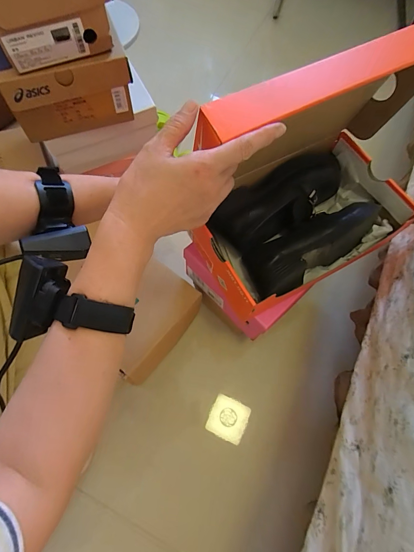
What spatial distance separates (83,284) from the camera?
244mm

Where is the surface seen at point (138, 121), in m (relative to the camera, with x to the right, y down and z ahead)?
(-0.126, -0.286, 0.554)

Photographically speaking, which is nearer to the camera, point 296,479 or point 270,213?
point 270,213

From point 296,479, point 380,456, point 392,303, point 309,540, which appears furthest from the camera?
point 296,479

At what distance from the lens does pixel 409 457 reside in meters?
0.298

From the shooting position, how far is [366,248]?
512 millimetres

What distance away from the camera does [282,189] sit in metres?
0.485

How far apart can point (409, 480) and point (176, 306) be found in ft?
1.311

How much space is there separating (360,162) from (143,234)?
1.353 feet

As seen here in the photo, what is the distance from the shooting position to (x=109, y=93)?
473 mm

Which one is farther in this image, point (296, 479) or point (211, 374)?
point (211, 374)

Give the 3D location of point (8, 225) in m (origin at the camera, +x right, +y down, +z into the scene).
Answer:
(-0.199, -0.051, 0.299)

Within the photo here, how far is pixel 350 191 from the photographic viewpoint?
54.5cm

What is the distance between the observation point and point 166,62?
1520 millimetres

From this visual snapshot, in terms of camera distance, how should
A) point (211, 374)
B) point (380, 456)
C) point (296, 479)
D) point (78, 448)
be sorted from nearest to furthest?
point (78, 448) → point (380, 456) → point (296, 479) → point (211, 374)

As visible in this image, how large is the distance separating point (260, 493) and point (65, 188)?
2.541ft

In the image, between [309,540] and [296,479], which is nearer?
[309,540]

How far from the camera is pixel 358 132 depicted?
48.9cm

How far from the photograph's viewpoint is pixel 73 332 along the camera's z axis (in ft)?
0.779

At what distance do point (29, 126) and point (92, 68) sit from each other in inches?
5.29

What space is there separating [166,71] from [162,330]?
152.0cm

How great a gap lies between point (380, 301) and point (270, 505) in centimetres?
53.3

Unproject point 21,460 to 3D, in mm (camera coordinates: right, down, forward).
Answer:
(-127, 126, 209)
